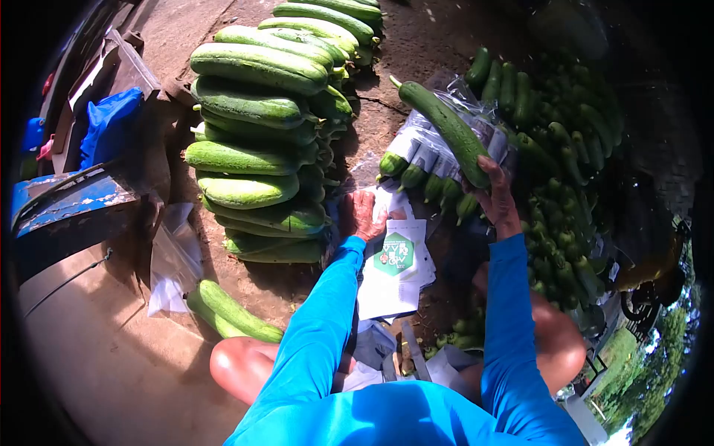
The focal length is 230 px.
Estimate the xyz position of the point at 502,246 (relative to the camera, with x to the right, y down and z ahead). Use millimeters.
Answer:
(243, 23, 342)

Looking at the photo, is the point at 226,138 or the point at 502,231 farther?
the point at 502,231

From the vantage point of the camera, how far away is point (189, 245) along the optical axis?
54.4cm

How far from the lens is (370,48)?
0.464m

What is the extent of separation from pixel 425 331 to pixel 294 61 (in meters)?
0.803

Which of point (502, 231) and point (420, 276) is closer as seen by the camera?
point (502, 231)

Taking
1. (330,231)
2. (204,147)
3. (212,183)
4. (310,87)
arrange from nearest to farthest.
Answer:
(310,87), (204,147), (212,183), (330,231)

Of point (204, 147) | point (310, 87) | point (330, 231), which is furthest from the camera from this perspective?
point (330, 231)

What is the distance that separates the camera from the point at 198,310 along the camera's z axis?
54.4cm

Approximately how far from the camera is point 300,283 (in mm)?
622

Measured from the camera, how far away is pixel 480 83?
505 mm

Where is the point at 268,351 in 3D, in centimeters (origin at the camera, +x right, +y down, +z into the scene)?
(-18.2, 23.0, 37.3)

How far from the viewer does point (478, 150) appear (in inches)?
12.59

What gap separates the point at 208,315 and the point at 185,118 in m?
0.615

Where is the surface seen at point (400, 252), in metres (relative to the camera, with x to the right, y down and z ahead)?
(0.105, 0.053, 0.623)

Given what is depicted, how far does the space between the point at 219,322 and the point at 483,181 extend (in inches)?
30.45

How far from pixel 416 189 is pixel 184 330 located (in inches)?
37.56

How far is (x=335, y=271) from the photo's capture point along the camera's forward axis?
45.7 cm

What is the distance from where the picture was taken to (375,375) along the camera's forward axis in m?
0.458

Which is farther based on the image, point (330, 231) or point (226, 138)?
point (330, 231)

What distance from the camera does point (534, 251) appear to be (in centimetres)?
55.6

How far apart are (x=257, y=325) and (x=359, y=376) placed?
1.104 ft

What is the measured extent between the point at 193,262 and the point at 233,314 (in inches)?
8.38
